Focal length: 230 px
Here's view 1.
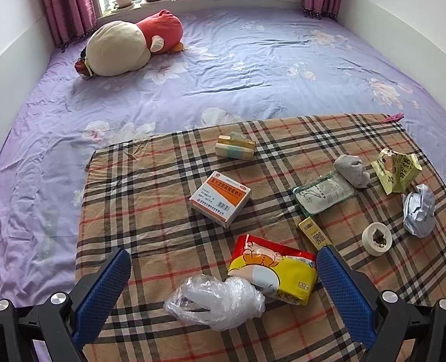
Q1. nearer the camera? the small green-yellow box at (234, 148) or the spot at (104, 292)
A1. spot at (104, 292)

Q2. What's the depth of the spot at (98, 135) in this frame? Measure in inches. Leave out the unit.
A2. 25.9

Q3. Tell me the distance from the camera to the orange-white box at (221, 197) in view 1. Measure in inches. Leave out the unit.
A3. 9.8

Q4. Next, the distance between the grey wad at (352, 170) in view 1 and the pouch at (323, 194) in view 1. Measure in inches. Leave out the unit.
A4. 2.2

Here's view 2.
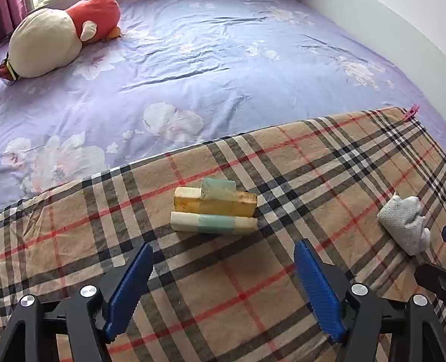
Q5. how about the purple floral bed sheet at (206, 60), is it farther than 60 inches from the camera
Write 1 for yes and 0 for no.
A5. 0

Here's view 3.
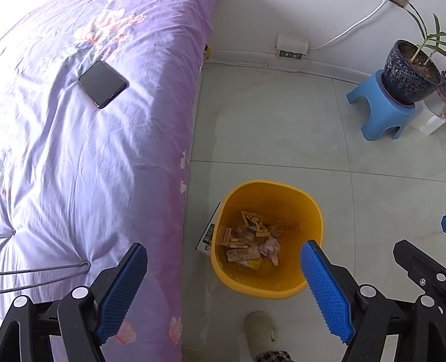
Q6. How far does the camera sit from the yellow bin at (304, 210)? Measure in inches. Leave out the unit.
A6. 18.8

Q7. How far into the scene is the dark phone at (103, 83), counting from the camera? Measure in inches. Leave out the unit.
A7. 16.0

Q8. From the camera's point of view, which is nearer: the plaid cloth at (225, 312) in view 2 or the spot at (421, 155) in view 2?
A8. plaid cloth at (225, 312) in view 2

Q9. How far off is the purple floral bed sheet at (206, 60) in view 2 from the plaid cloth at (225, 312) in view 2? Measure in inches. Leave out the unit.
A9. 28.8

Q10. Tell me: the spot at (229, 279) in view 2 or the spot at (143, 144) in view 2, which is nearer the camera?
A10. spot at (229, 279) in view 2

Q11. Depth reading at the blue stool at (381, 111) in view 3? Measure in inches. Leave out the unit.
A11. 30.3

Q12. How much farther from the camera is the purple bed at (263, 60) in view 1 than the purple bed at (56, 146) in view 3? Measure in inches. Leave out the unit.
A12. 23.2

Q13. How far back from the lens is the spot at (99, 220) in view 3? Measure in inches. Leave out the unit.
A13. 12.4

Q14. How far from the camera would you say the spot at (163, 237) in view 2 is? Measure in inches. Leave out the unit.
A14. 5.4

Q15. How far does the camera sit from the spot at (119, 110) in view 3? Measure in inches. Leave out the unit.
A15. 14.6

